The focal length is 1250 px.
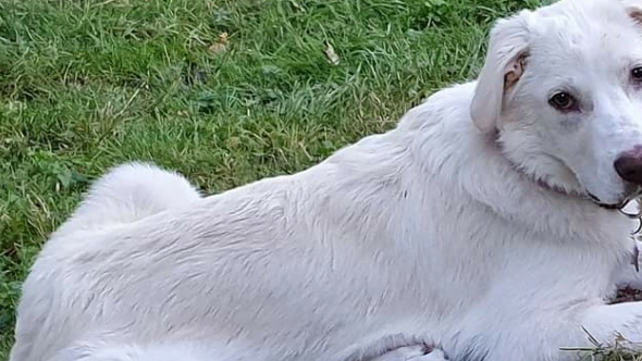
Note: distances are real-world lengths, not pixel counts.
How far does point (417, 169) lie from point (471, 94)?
1.01ft

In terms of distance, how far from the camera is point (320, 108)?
229 inches

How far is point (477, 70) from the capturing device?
19.1ft

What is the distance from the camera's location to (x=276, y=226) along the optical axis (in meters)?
4.00

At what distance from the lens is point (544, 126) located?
3794mm

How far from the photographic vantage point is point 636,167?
356cm

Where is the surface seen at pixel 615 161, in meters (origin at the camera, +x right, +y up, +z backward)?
(0.84, 0.05, -3.58)

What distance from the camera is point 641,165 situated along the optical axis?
3555 millimetres

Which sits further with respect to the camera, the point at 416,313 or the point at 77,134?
the point at 77,134

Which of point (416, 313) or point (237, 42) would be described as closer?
point (416, 313)

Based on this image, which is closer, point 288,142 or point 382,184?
point 382,184

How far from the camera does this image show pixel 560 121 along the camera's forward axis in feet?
12.3

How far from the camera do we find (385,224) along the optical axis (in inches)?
158

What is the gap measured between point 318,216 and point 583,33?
3.29 feet

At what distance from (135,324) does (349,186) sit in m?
0.82

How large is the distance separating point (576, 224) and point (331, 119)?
80.8 inches

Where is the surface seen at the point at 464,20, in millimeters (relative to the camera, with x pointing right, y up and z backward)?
(706, 791, -6216)

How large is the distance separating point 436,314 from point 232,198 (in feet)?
2.53

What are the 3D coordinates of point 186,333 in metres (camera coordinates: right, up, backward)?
(-0.42, -0.47, -3.87)

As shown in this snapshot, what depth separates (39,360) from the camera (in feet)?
12.8

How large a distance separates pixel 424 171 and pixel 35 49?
3.20 m
